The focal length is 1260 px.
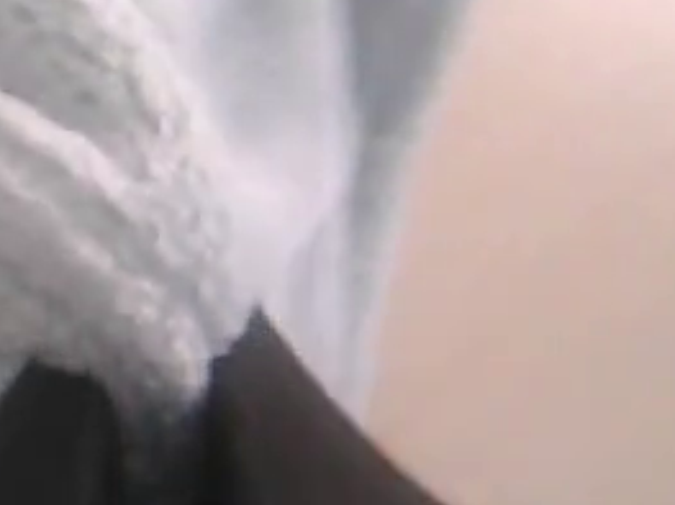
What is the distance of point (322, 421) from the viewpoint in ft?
0.30

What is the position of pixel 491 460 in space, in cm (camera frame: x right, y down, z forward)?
(4.0, 5.5, 36.1)

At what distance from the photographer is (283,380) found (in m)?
0.10

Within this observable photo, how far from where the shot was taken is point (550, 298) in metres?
0.38

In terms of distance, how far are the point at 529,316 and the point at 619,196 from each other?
5.1 centimetres

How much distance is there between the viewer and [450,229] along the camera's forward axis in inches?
14.03

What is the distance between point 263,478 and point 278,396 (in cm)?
1.2

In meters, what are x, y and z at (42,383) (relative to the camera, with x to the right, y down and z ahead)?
(-0.022, 0.010, 0.093)

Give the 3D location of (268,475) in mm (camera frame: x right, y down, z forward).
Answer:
(-5, 14, 83)

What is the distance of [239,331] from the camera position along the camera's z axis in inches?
4.11

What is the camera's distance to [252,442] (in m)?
0.09

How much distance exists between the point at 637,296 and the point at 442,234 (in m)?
0.07

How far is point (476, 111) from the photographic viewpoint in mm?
364

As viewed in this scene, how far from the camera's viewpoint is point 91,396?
0.09 metres

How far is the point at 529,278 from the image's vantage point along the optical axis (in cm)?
37.2
